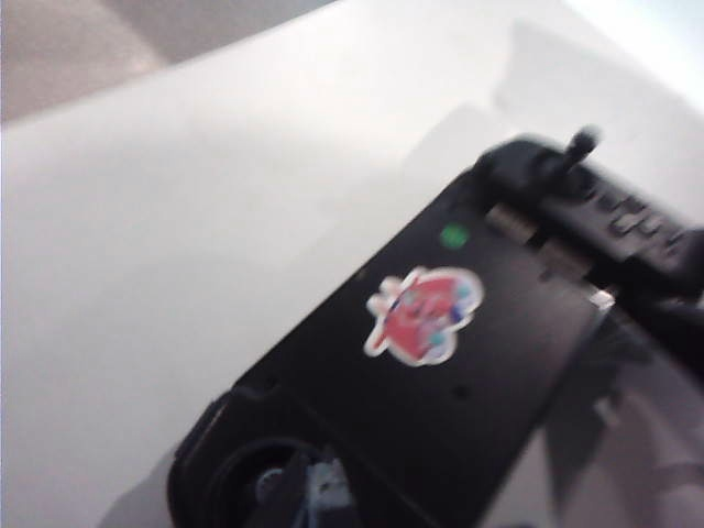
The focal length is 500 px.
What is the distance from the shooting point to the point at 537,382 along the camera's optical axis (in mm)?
174

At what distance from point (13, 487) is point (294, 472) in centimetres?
10.4

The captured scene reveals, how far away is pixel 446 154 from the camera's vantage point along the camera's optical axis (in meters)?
0.262

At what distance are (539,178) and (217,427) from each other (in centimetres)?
15.9

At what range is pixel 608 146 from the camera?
30.8 cm

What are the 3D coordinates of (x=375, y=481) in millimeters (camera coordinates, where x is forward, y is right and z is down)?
(135, 4, 58)

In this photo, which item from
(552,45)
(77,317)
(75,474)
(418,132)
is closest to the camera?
(75,474)

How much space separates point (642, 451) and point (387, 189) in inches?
6.16

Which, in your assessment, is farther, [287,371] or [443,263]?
[443,263]

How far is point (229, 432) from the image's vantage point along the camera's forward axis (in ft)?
0.416

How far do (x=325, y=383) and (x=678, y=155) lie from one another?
30.0 cm

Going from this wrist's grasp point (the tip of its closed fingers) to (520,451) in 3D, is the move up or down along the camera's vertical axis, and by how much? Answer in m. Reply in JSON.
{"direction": "down", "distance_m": 0.021}

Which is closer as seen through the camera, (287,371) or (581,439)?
(287,371)

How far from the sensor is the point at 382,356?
0.527ft

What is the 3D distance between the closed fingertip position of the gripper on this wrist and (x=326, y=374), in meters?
0.057

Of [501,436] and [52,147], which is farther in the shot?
[52,147]

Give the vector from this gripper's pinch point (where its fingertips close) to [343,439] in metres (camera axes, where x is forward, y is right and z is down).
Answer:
(0.046, 0.004, 0.011)

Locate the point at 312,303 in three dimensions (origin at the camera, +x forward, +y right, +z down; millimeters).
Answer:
(196, -19, 15)

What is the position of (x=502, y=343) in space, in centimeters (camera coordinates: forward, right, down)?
(17.8, 5.0, 2.8)

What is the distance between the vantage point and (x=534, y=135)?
0.292 metres

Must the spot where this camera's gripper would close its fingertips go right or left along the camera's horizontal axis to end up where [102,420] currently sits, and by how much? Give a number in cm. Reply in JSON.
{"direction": "left", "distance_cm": 7.0}

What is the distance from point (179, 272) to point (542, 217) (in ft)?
0.476

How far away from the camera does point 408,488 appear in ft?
0.469

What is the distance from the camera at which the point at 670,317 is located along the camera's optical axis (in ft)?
0.628

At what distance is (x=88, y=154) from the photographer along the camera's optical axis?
19.8cm

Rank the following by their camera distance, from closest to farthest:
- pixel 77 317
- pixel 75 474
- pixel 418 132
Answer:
pixel 75 474, pixel 77 317, pixel 418 132
